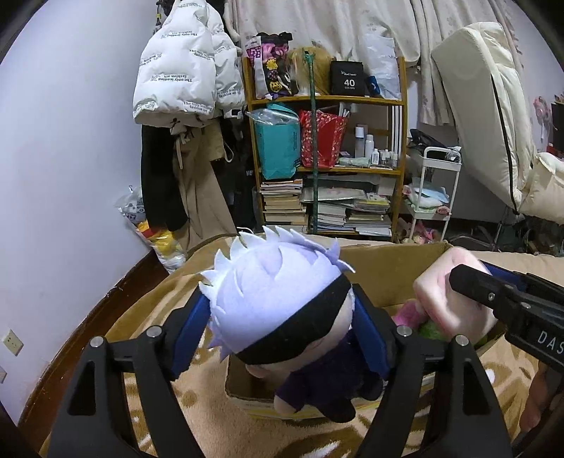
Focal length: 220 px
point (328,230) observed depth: 106.7 centimetres
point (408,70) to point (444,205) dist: 75.0 centimetres
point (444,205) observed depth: 74.7 centimetres
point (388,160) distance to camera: 92.2 centimetres
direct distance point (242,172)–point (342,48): 81.7 centimetres
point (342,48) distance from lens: 72.0 centimetres
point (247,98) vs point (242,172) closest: point (247,98)
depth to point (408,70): 77.0 centimetres
